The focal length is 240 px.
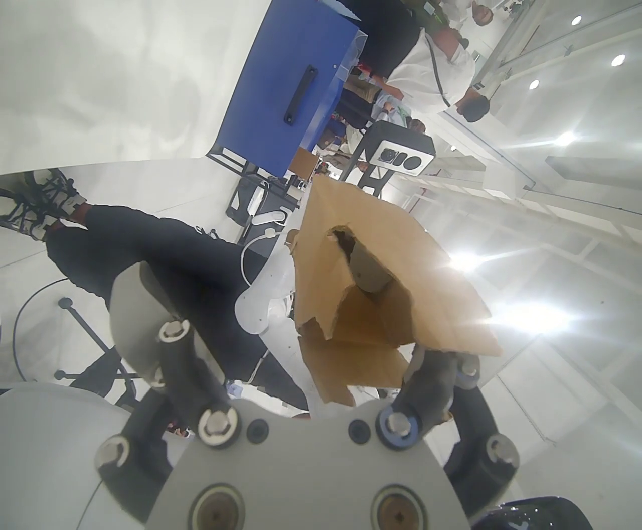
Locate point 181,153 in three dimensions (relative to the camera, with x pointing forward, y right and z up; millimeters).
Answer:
(421, -233, 199)

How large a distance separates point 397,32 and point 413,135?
1.82m

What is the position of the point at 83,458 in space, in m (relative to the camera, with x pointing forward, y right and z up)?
(0.246, -0.262, -0.223)

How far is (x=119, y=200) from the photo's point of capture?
1.29 meters

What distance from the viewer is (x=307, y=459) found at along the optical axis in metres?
0.05

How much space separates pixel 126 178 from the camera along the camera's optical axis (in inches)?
49.59

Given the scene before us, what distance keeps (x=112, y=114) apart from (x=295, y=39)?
0.50 meters

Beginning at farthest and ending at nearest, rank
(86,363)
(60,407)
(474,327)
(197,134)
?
(86,363), (197,134), (60,407), (474,327)

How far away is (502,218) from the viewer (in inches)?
198.03

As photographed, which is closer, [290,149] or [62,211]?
[290,149]

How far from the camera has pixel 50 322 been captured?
1.20 metres

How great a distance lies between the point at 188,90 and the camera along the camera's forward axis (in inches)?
13.72

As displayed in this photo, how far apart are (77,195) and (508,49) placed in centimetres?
723.4

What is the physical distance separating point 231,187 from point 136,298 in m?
3.27

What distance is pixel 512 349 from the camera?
4287 mm

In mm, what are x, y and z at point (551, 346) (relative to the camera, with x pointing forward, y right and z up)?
(3821, 4094, -1388)

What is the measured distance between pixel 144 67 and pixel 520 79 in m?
7.22

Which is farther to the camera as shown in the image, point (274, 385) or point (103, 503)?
point (274, 385)

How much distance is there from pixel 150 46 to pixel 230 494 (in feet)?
1.27

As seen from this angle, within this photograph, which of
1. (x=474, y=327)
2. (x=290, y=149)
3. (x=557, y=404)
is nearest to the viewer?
(x=474, y=327)

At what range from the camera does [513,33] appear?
4127mm

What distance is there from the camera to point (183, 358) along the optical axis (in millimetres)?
72

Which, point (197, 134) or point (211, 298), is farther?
point (211, 298)
